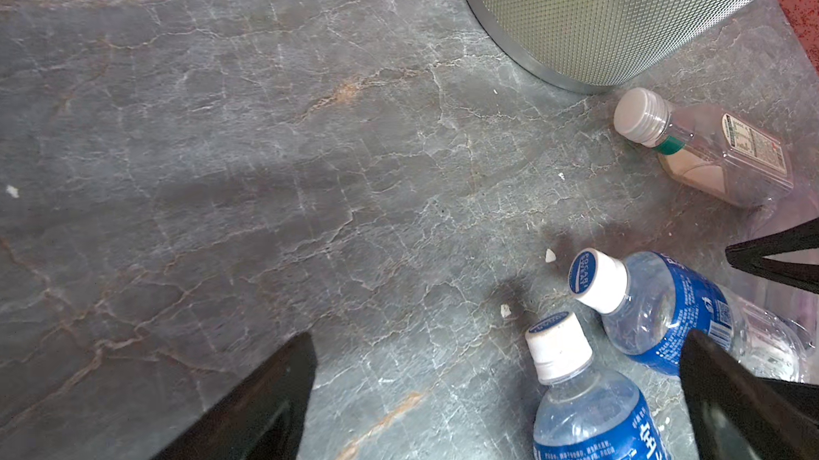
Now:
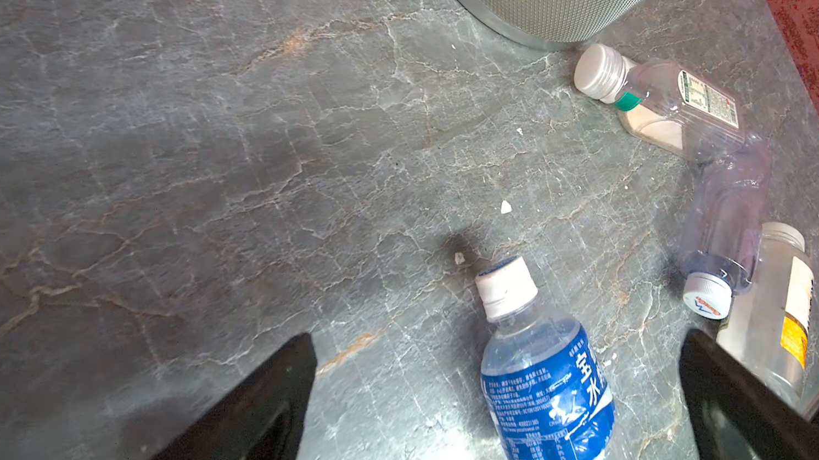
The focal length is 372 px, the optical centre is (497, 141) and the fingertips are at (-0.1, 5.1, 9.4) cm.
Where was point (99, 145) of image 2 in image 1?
[165, 195]
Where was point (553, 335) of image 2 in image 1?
[613, 403]
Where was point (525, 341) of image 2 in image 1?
[582, 408]
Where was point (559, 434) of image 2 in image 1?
out of view
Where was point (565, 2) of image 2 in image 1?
[608, 48]
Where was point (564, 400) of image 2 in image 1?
out of view
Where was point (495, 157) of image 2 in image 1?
[538, 203]
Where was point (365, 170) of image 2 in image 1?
[412, 217]
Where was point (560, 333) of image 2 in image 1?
[620, 400]
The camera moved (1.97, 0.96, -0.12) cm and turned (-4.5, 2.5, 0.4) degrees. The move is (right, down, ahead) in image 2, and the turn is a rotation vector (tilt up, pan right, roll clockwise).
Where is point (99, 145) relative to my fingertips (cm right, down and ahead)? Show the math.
In image 1: (165, 195)
Lens distortion: small
With the camera's turn undone = (165, 195) rotated by (4.5, -2.5, -0.4) degrees = (138, 169)
Parallax in x = 138 - 99 = 39 px
Pixels from centre = 138 - 497 = -359 px
Depth = (focal length × move right - pixels from centre × move ahead) / parallax = (372 × 1.97 - (-359) × (-0.12)) / 39 = (732.84 - 43.08) / 39 = 689.76 / 39 = 17.7 cm
Right of the camera = (x - centre x) × depth / focal length = (99 - 497) × 17.7 / 372 = -18.9 cm
Down from the camera = (y - centre y) × depth / focal length = (145 - 141) × 17.7 / 372 = 0.2 cm
From the fingertips = (right, down, depth) - fingertips = (-18.9, 0.2, 17.7) - (-0.1, 5.1, 9.4) = (-18.8, -4.9, 8.3) cm
Is that point where the fingertips would close? no
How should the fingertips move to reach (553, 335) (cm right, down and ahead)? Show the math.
In image 1: (613, 403)
Lens distortion: small
With the camera's turn undone = (613, 403) rotated by (4.5, -2.5, -0.4) degrees = (592, 358)
Parallax in x = 592 - 553 = 39 px
Pixels from centre = 592 - 497 = 95 px
Depth = (focal length × move right - pixels from centre × move ahead) / parallax = (372 × 1.97 - 95 × (-0.12)) / 39 = (732.84 - (-11.4)) / 39 = 744.24 / 39 = 19.1 cm
Right of the camera ≈ 2.9 cm
Down from the camera ≈ 9.4 cm
From the fingertips = (right, down, depth) - fingertips = (2.9, 9.4, 19.1) - (-0.1, 5.1, 9.4) = (3.0, 4.3, 9.7) cm
Is that point where the fingertips would close? no
